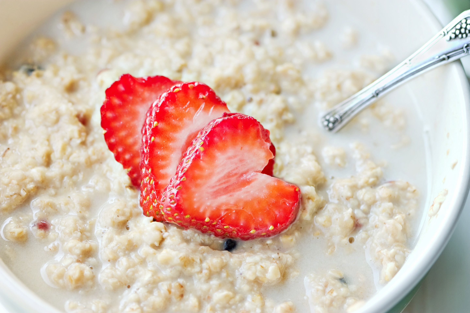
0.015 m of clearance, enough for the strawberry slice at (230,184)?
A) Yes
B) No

B)

